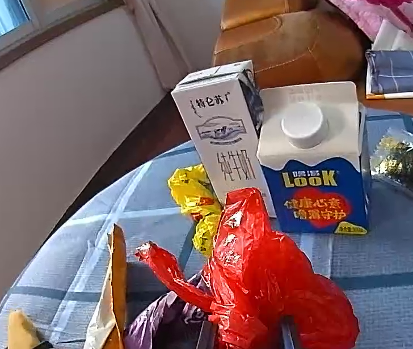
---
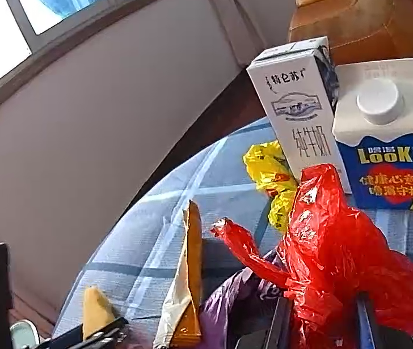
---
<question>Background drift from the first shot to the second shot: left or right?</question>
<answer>Right.</answer>
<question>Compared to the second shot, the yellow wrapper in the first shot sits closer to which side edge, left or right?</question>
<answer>Left.</answer>
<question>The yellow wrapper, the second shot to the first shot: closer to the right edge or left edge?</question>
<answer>Left edge.</answer>
